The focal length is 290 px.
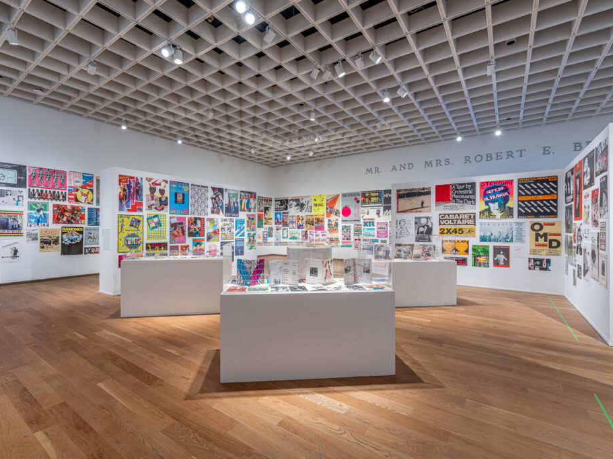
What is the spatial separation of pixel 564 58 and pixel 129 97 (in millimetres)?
8683

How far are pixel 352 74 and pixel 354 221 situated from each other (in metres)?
6.46

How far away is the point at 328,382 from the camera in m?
2.64

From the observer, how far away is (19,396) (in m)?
2.26

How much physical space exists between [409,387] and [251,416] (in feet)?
4.51

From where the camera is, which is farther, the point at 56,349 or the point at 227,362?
the point at 56,349

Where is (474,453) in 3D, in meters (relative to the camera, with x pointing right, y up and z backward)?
(1.02, -1.37, -1.83)

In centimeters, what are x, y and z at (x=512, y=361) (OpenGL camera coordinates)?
(215, -139, -316)

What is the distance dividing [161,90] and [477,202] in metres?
7.84

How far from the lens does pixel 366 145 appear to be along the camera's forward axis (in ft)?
34.9

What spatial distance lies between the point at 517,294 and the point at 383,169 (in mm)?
6183

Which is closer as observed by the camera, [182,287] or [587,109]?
[182,287]

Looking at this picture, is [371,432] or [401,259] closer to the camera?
[371,432]

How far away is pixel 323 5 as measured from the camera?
160 inches

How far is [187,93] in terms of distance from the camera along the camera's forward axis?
21.2 feet

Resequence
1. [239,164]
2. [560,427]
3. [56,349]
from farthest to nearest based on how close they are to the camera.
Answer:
[239,164] → [56,349] → [560,427]

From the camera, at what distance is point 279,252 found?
13.9m

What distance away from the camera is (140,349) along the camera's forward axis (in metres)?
3.24

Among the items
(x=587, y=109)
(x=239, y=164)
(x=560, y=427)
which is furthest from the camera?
(x=239, y=164)

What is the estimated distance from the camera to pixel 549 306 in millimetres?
5516

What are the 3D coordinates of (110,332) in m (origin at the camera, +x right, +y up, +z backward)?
(-2.60, -1.37, -3.72)

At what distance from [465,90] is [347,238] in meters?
6.67

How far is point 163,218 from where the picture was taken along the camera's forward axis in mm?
6333
